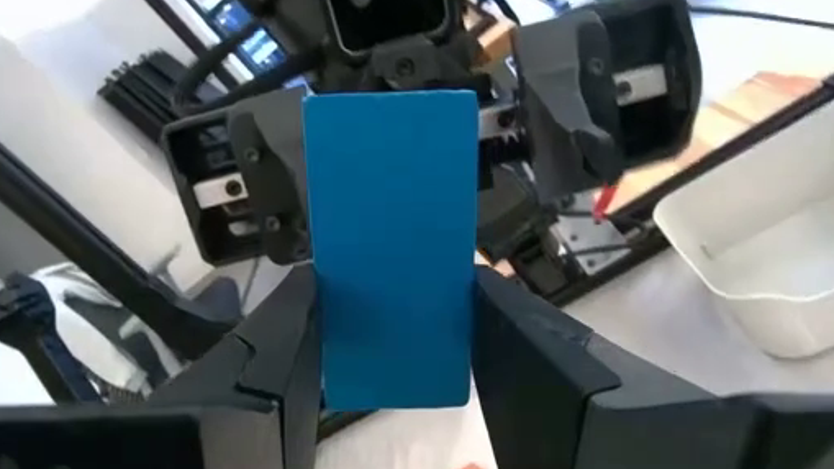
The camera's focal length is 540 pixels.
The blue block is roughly 2.8 cm across.
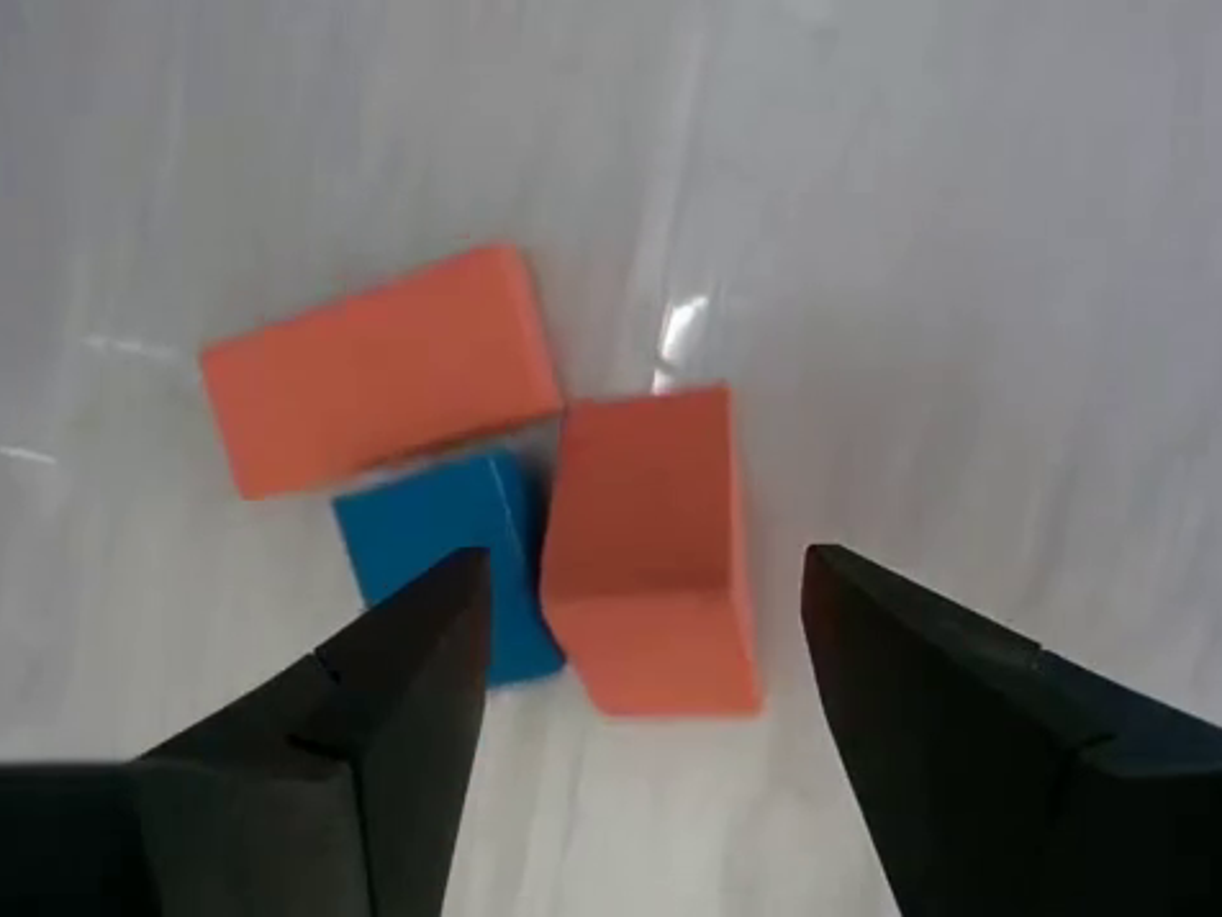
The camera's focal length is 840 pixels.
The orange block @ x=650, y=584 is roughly 2.9 cm across.
